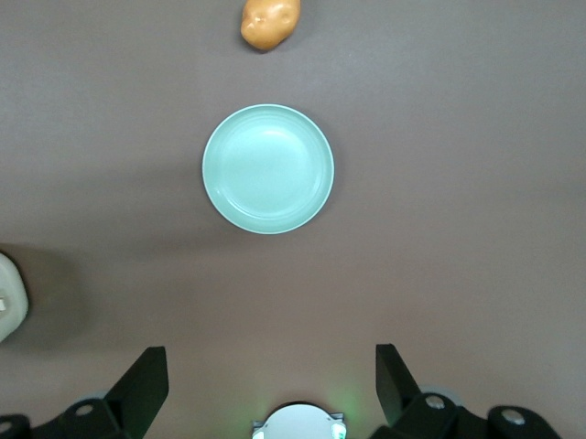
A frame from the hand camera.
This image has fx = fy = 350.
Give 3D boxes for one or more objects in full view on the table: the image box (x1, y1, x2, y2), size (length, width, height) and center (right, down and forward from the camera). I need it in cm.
turquoise plate: [202, 104, 334, 234]; [19.6, 19.4, 1.9]; [-3.7, -7.6, 55.4] cm

